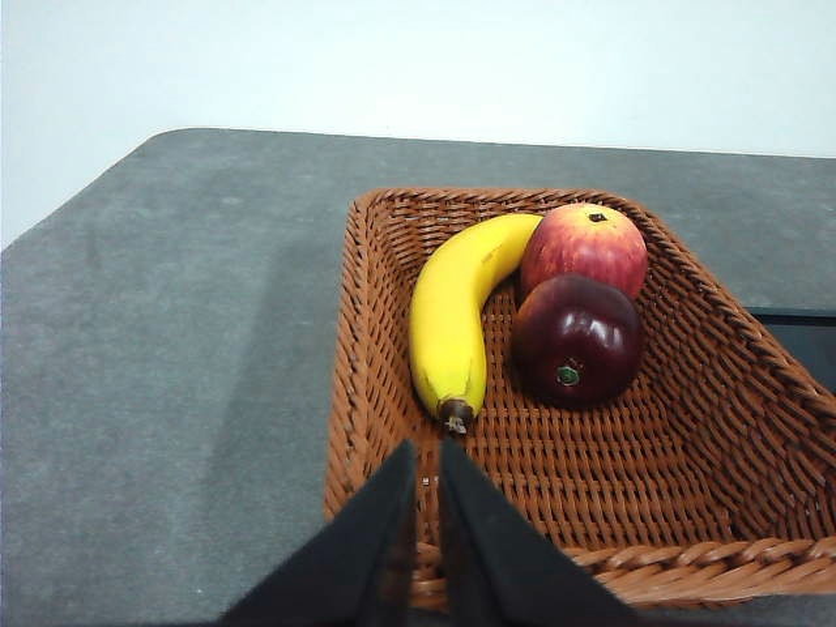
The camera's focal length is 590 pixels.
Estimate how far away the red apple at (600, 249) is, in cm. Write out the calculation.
True span ≈ 6.5 cm
Edge pixels: (527, 246), (647, 252)
Span in pixels = √((647 − 527)² + (252 − 246)²) = 120 px
Depth = focal length × true span / span in pixels = 590 × 6.5 / 120 = 32.0 cm
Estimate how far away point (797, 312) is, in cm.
40.1
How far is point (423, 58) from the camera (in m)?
0.661
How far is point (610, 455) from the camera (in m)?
0.277
